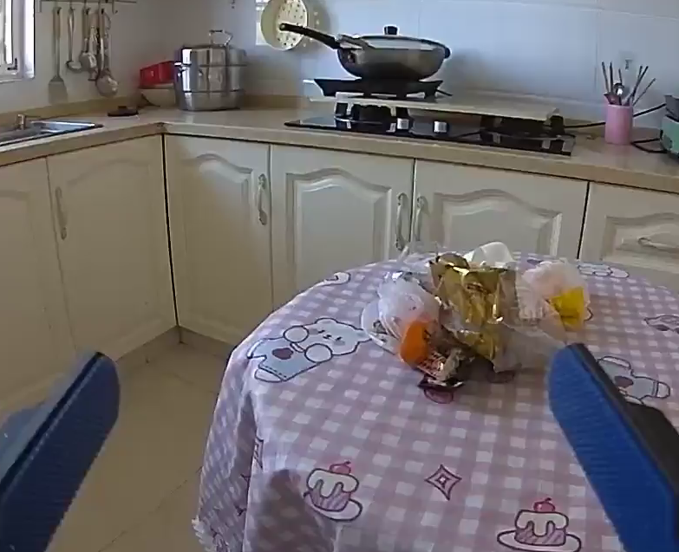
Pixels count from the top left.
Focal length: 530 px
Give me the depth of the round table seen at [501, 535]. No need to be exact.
31 centimeters
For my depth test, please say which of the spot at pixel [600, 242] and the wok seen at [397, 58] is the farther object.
the wok seen at [397, 58]
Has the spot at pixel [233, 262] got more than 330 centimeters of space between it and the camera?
no
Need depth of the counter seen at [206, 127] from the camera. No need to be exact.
147 centimeters
